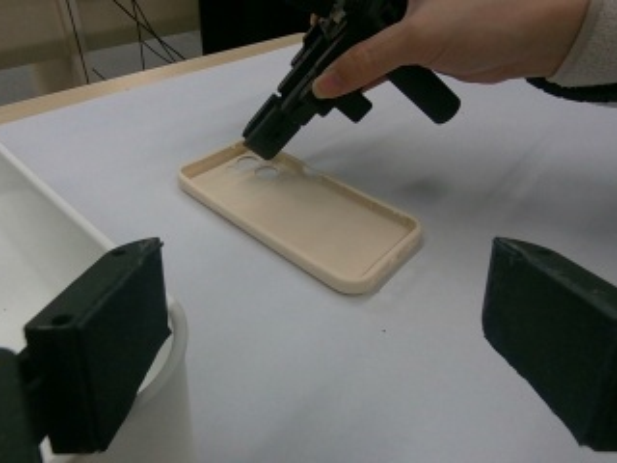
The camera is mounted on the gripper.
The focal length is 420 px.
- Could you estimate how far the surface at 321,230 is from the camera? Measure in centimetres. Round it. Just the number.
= 28
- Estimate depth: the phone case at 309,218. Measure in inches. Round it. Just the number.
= 12
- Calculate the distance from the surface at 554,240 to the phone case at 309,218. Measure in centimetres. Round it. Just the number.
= 17
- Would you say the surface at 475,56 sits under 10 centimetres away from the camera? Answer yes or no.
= No.
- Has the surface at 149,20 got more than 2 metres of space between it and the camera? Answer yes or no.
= No.
